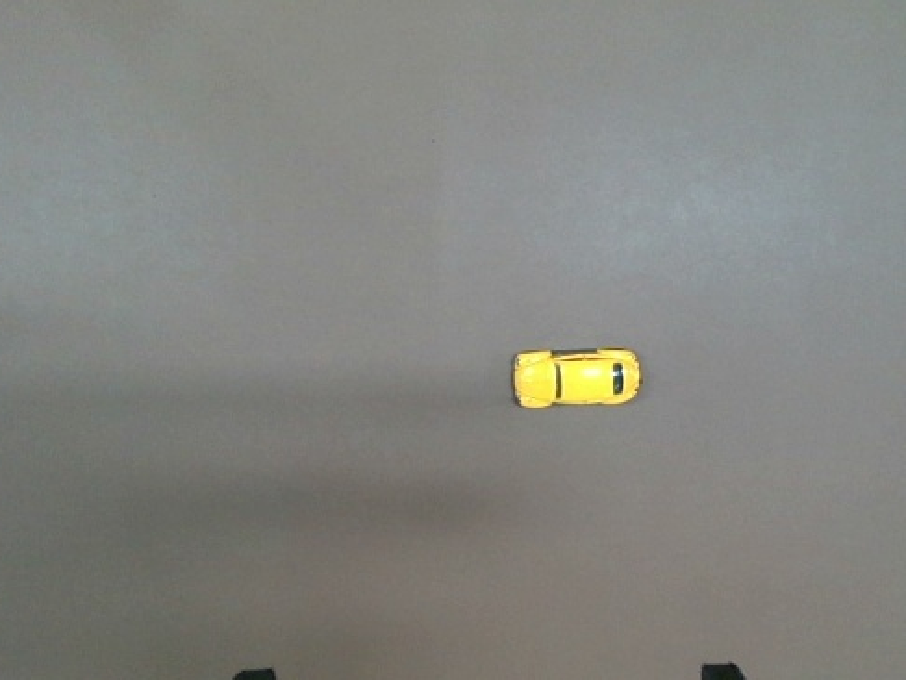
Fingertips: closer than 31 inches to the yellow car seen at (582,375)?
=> yep
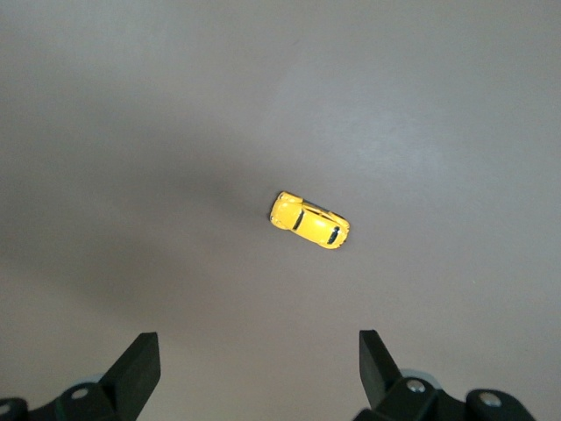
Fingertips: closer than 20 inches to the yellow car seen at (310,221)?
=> yep
